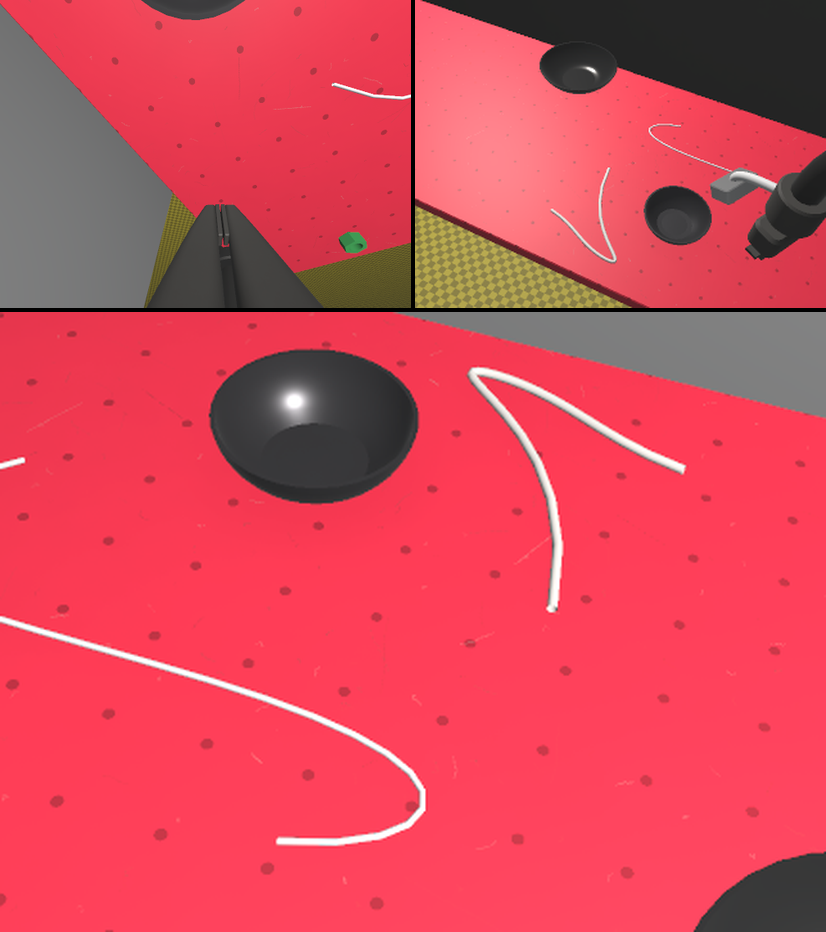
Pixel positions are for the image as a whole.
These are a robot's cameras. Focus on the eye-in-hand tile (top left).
[request] Please verify whether the lens is less than 40 cm from the nut near (352, 239).
[reply] yes
[request] Quick one: the spot at pixel (97, 137) nearer the lens than the spot at pixel (368, 48)?
[reply] no
[request] Compute the depth of the spot at pixel (371, 37) in camera coordinates.
[reply] 15.6 cm
[request] What is the Euclidean distance between the spot at pixel (104, 8) and the nut near (352, 239)?
[reply] 44.2 cm
[request] Seen from the camera, which is farther off, the spot at pixel (276, 236) or the spot at pixel (104, 8)?
[reply] the spot at pixel (276, 236)
[request] What is the depth value of the spot at pixel (119, 8)?
[reply] 14.7 cm
